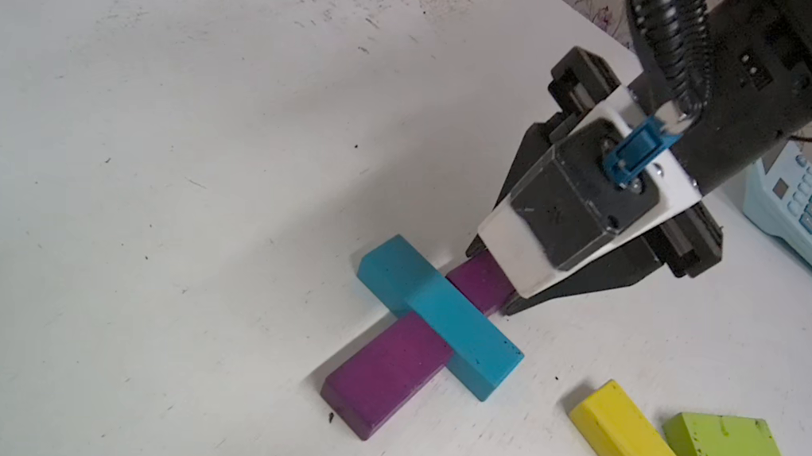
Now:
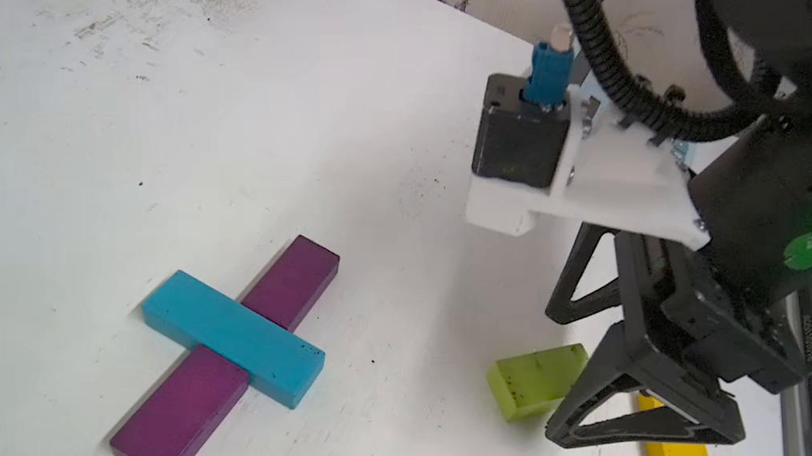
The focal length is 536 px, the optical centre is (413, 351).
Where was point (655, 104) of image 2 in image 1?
moved
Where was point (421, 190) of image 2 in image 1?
hidden
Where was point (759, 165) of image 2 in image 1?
moved
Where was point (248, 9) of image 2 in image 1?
[459, 13]
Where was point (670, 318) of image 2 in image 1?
moved
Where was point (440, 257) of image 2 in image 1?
[623, 294]
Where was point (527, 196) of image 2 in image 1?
moved
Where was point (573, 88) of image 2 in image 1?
moved
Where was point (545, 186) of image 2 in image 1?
moved
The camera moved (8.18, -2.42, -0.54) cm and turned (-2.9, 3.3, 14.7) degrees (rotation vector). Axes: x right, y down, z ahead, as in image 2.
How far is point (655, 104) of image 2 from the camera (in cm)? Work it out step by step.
Match in image 1: it moved, so can't triangulate
Depth by eye ≈ 15.8 cm
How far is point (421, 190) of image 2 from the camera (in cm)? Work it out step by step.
Match in image 1: hidden, so can't triangulate
Depth by eye ≈ 38.6 cm
